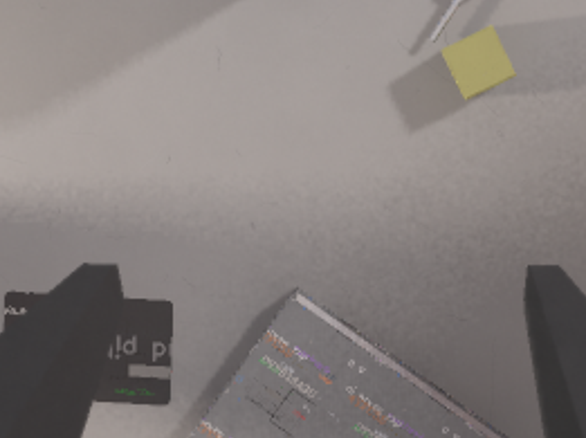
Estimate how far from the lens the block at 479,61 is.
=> 363 millimetres
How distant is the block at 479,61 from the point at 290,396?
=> 184 millimetres
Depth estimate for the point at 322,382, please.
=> 411 millimetres
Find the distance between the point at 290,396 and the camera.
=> 415 millimetres
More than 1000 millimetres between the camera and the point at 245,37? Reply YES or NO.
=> NO
